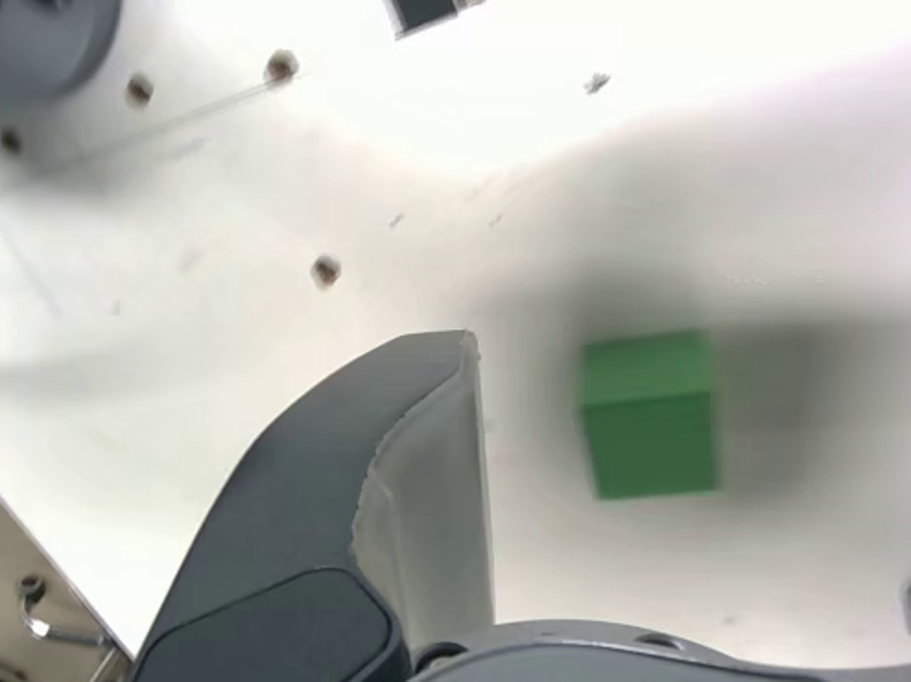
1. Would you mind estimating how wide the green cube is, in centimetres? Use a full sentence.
From the image, the width of the green cube is estimated at 3.8 centimetres.
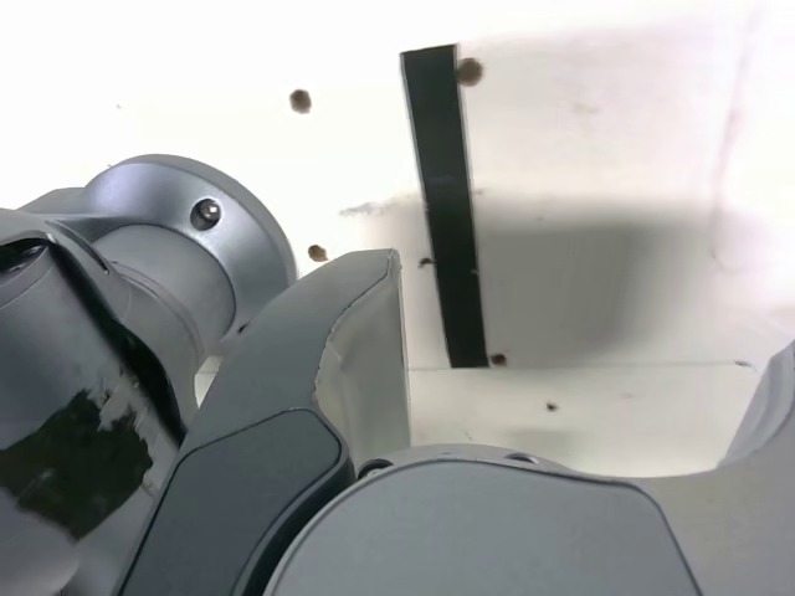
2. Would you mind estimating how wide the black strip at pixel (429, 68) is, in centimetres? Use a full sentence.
From the image, the width of the black strip at pixel (429, 68) is estimated at 1.8 centimetres.
